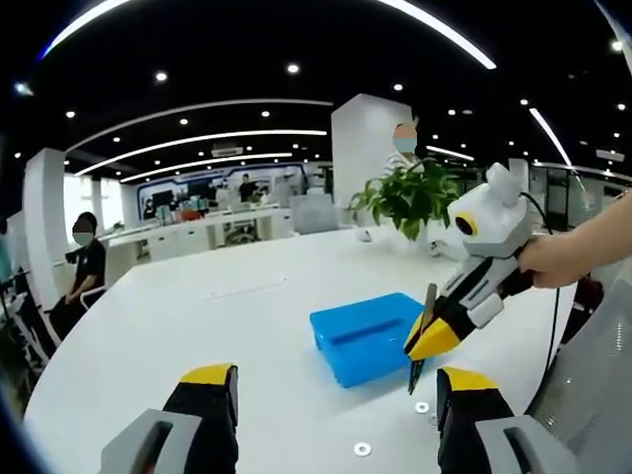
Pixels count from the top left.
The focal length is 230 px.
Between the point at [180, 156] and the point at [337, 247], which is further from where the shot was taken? the point at [180, 156]
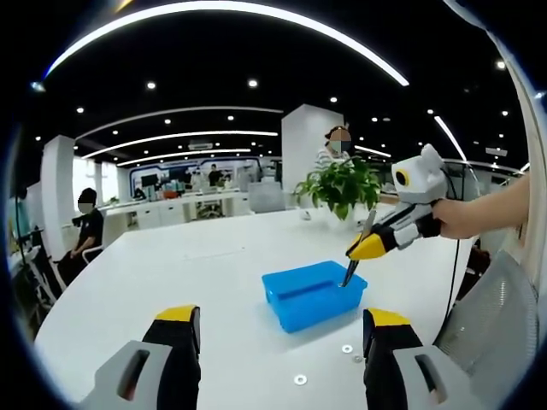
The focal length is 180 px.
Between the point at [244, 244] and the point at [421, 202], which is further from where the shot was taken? the point at [244, 244]
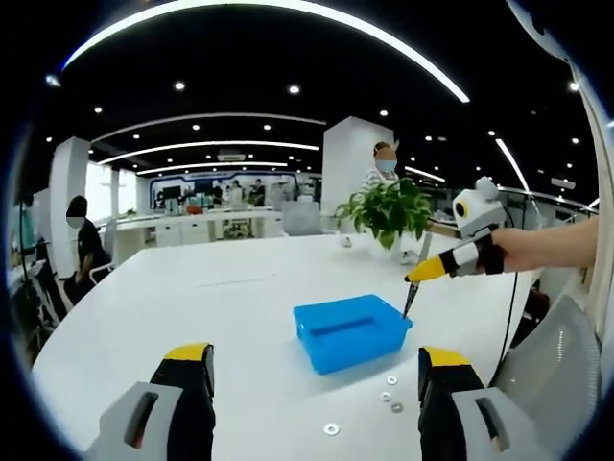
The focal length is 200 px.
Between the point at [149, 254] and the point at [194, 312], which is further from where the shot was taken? the point at [149, 254]
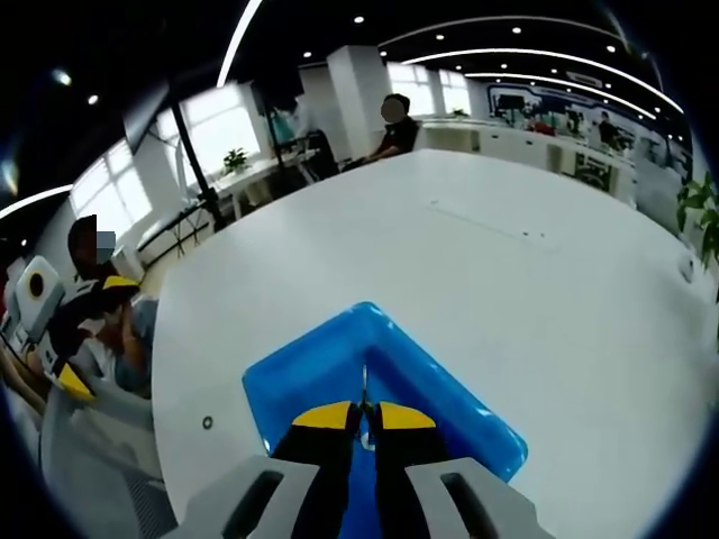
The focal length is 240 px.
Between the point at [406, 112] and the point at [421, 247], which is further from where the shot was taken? the point at [406, 112]
